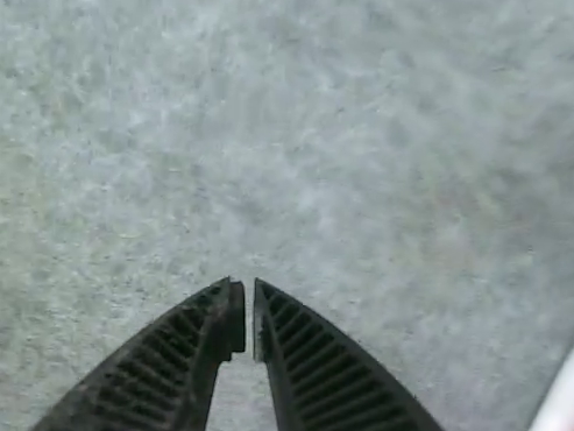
**Can you tell how far the spot at pixel (282, 227) is from the camera?**
18.3 centimeters

**How far does the spot at pixel (299, 64) lie from the point of view of this shot?**
16.8 centimeters

**How much distance separates the camera from the spot at pixel (445, 168)?**
17.6 centimeters

